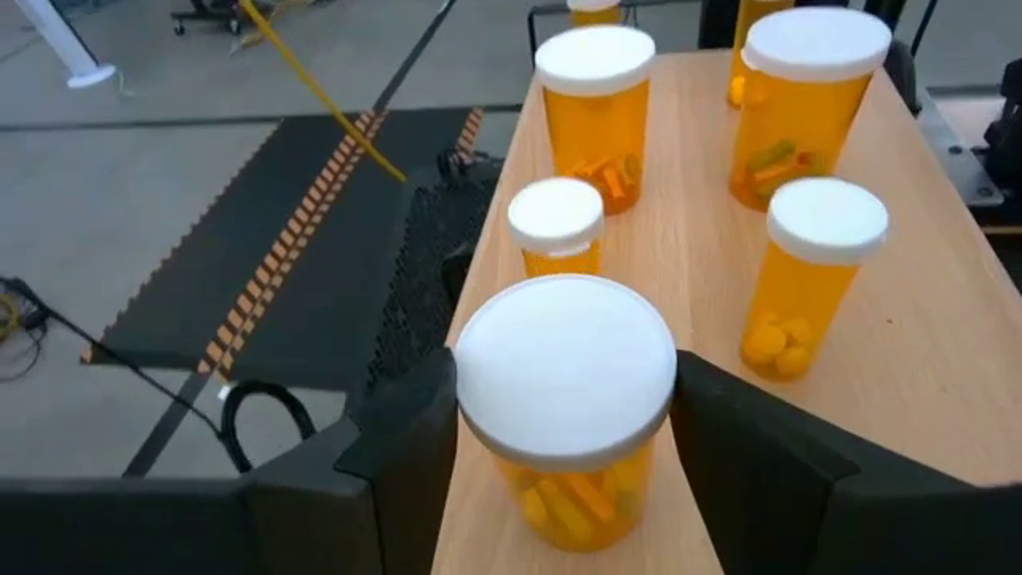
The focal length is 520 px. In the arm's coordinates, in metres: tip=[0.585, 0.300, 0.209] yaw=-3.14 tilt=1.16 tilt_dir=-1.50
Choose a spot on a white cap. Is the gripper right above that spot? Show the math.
White cap: pixel (479, 400)
Where the gripper would land: (563, 383)
Error right in the picture: about -0.015 m
Error up in the picture: about -0.010 m
Picture right, in the arm's axes = (cos(yaw), sin(yaw)) = (cos(-3.14), sin(-3.14)) = (-1.000, -0.002)
Picture up, in the arm's axes = (-sin(yaw), cos(yaw)) = (0.002, -1.000)
Move = error right * picture right + error up * picture up = -0.015 * (-1.000, -0.002) + (-0.010) * (0.002, -1.000) = (0.015, 0.010) m
Target = tip + move = (0.585, 0.300) + (0.015, 0.010) = (0.600, 0.310) m
Distance to move = sqrt(0.015^2 + 0.010^2) = 0.018 m
Lined up (within 0.02 m)? 0.018 < 0.02, so yes
